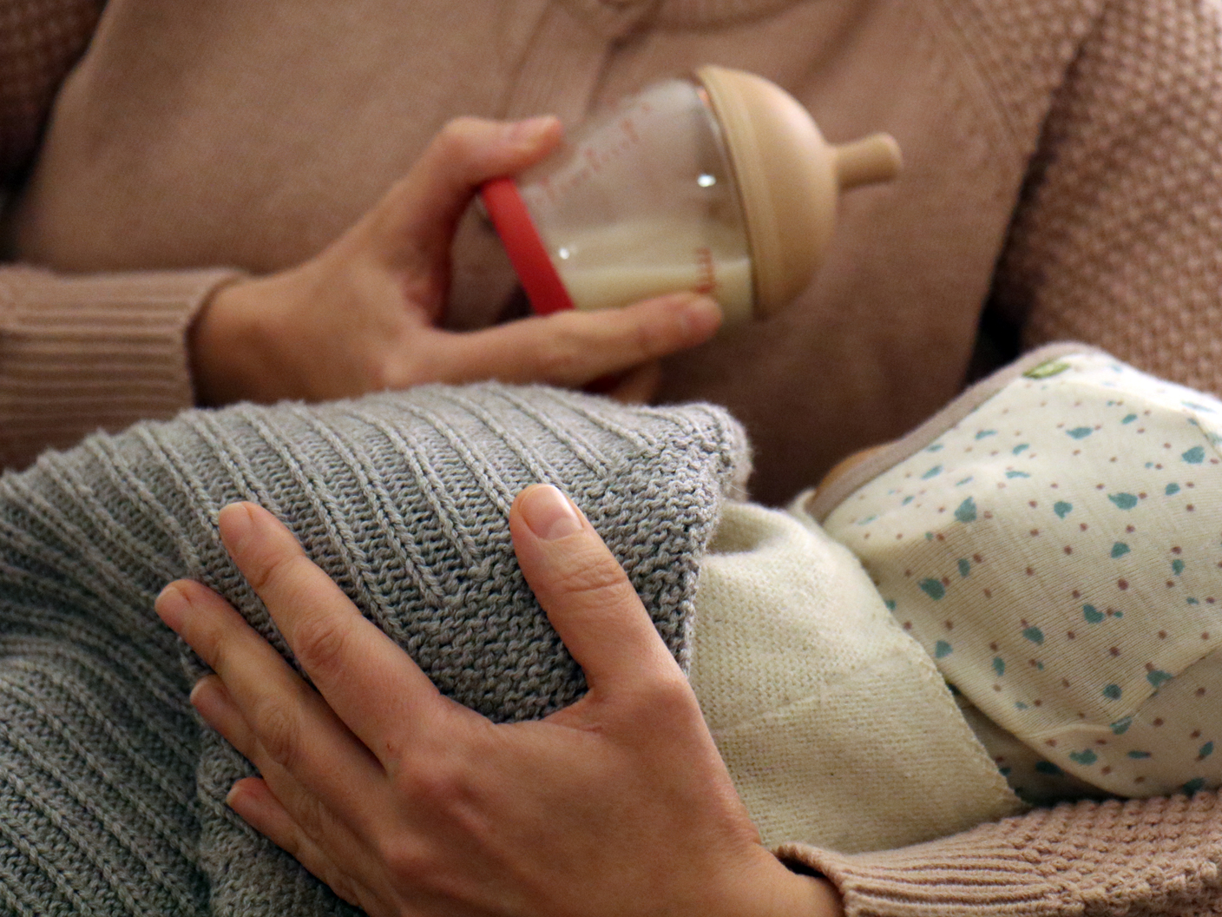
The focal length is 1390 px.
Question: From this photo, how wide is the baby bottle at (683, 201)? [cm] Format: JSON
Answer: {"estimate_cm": 8.0}

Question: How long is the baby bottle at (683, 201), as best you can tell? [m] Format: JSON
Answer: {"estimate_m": 0.130}

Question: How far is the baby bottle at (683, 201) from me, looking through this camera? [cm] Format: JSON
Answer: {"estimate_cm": 43.9}

